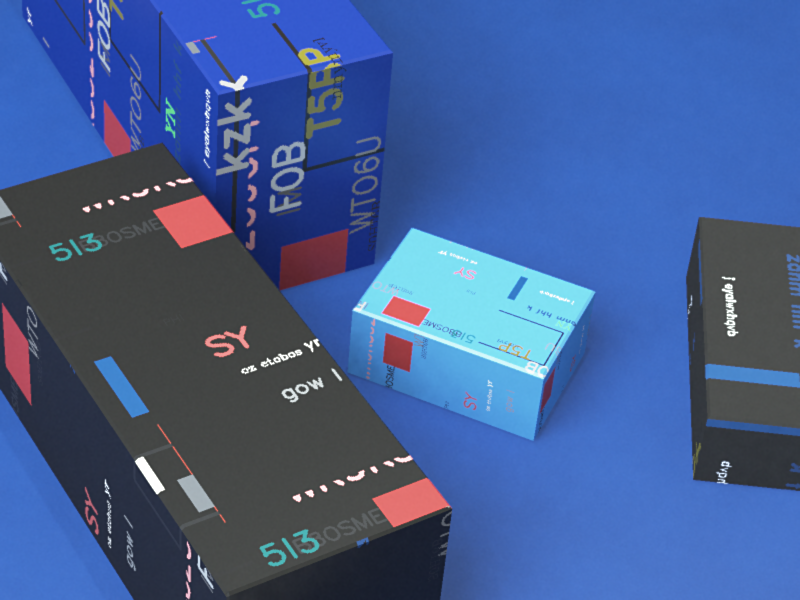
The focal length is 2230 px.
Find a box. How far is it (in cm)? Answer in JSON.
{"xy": [470, 333], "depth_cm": 69.3}
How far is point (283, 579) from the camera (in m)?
0.575
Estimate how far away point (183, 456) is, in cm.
60.1
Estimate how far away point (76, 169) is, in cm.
68.9
